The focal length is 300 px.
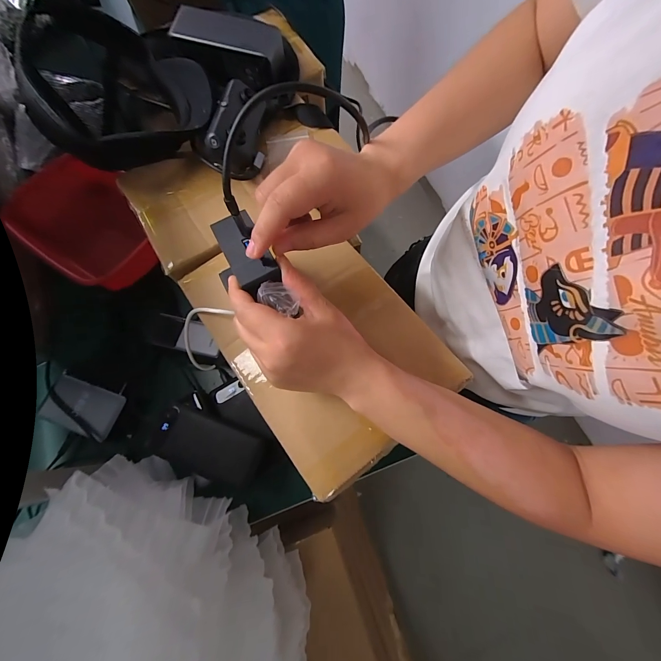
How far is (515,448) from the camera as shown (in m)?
0.22

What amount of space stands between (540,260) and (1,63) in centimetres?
103.8

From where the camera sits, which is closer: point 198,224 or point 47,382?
point 198,224

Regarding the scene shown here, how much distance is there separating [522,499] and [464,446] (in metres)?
0.05

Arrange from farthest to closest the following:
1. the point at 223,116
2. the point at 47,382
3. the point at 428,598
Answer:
the point at 428,598, the point at 47,382, the point at 223,116

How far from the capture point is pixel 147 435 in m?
0.41

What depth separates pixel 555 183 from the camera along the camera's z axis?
0.17 m

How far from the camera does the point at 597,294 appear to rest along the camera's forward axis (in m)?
0.16

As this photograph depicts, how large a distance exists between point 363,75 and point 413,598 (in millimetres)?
2387

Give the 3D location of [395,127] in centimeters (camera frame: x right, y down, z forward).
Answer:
(5.3, -16.7, 24.8)

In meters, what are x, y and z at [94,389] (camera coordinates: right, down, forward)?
(-0.368, 0.091, 0.472)

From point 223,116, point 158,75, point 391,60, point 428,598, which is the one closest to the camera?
point 223,116

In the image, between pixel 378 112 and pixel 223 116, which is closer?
pixel 223 116

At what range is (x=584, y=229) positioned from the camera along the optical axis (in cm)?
16.3

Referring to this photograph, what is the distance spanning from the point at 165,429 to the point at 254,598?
224mm

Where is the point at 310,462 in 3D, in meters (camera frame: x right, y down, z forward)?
(-0.017, 0.113, 0.258)

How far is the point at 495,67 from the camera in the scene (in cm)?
24.6

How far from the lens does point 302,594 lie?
0.39 m

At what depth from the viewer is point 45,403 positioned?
459mm

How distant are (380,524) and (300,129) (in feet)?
4.90

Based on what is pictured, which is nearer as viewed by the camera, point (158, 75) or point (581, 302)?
point (581, 302)

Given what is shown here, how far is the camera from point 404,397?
8.91 inches

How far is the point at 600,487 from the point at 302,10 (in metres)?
0.96
